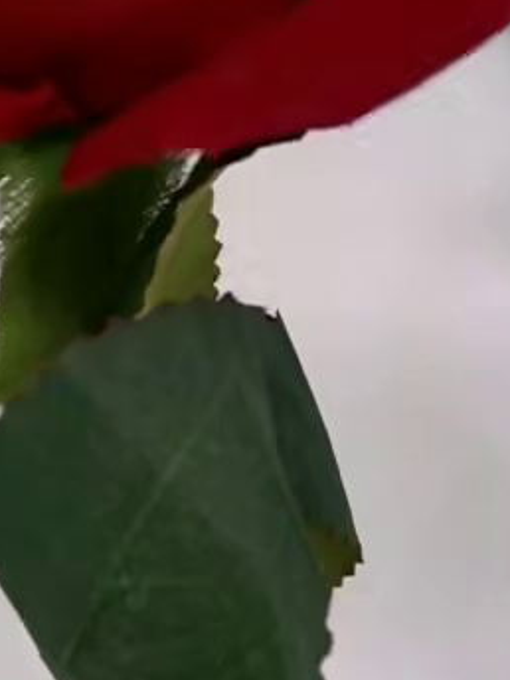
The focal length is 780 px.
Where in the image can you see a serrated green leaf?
[172, 562]

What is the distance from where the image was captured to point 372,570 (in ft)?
0.830

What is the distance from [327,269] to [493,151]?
0.064m

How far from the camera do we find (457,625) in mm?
254

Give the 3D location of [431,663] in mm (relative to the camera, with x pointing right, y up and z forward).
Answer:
(59, -107, 253)

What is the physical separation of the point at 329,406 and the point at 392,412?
20 millimetres

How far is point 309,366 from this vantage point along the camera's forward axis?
0.255 meters

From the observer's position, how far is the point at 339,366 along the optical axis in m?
0.256

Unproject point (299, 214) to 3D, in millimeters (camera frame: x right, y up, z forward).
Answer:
(14, 39, 258)

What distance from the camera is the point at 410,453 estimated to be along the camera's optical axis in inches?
10.07

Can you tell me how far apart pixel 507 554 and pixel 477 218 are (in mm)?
109

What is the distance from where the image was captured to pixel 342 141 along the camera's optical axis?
0.260 meters

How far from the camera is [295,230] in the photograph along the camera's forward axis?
25.7 cm

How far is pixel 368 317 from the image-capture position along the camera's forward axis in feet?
0.844

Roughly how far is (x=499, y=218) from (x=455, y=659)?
5.66 inches
